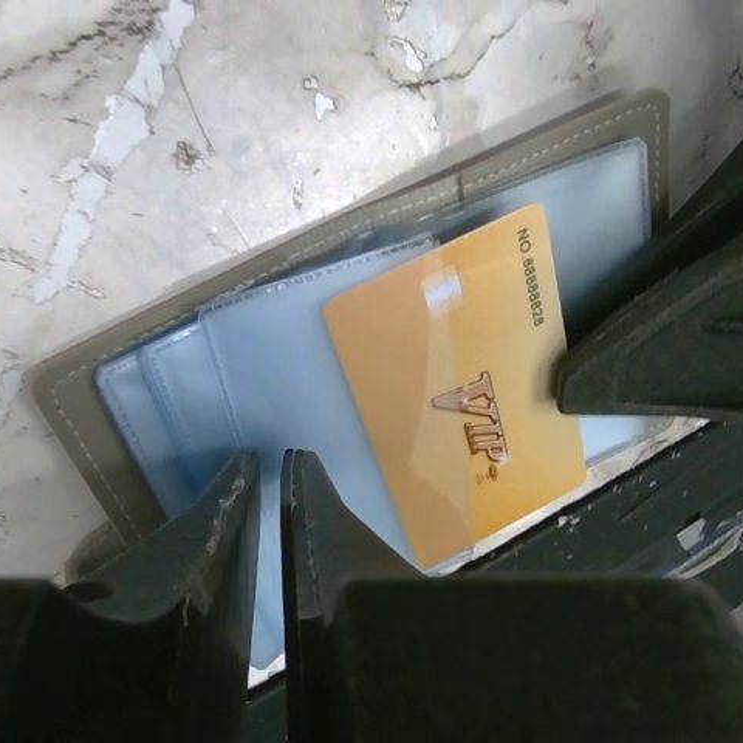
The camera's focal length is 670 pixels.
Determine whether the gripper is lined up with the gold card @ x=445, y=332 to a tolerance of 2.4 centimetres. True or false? False.
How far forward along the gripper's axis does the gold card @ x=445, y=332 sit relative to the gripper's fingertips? About 2.4 centimetres.
